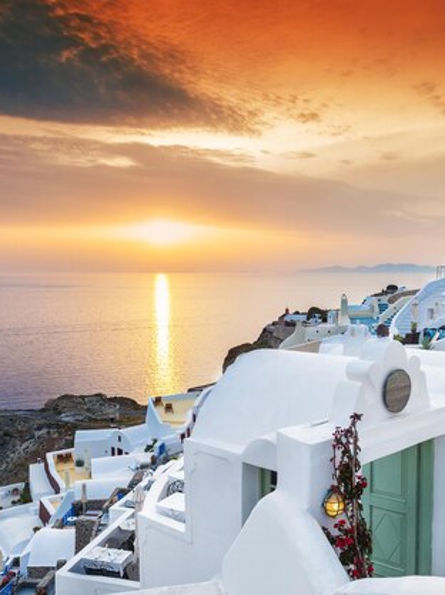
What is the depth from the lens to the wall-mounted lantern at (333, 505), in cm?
504.3
